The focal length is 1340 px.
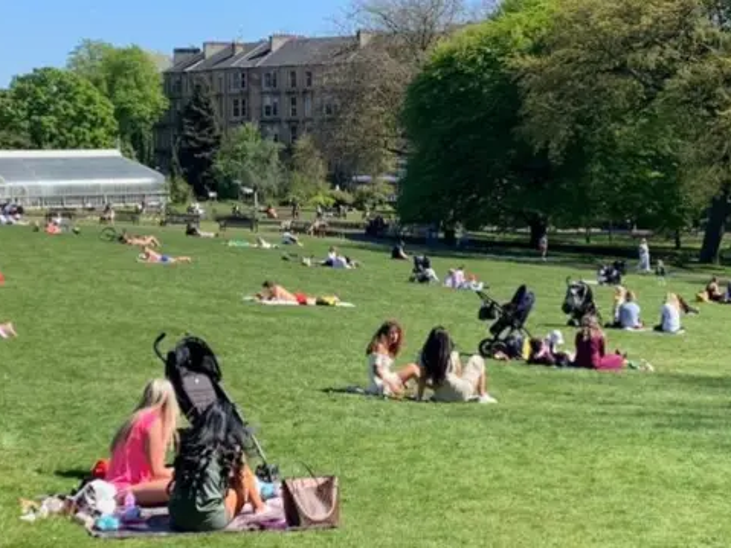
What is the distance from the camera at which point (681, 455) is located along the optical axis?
45.2 ft

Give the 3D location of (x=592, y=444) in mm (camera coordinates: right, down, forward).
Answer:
(2387, 1796, 14163)

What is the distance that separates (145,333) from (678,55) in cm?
3801

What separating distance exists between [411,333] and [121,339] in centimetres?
618

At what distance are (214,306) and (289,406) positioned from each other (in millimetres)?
12928

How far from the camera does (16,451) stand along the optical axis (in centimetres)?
1307

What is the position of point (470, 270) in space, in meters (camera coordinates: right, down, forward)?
(3.54, -0.10, 45.20)

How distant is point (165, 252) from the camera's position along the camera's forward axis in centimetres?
4630

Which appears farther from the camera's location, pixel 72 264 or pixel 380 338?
pixel 72 264

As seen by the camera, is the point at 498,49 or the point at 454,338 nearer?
the point at 454,338

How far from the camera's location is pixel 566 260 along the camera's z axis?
55486mm

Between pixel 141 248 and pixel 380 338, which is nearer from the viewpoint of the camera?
pixel 380 338

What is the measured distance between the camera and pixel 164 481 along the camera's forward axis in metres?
11.0

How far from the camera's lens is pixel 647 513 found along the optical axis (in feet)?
36.3

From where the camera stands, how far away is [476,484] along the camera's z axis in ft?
39.5

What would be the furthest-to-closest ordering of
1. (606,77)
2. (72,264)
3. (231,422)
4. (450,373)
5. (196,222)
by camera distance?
1. (196,222)
2. (606,77)
3. (72,264)
4. (450,373)
5. (231,422)

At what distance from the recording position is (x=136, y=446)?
1110cm

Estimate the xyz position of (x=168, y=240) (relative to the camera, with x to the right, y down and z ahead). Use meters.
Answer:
(-7.92, -1.35, 53.74)

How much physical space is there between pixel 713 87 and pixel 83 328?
116ft

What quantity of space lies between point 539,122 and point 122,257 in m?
22.2

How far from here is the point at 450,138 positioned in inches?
2578

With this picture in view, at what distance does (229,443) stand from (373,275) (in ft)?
98.8

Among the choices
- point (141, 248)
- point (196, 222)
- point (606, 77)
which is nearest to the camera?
point (141, 248)
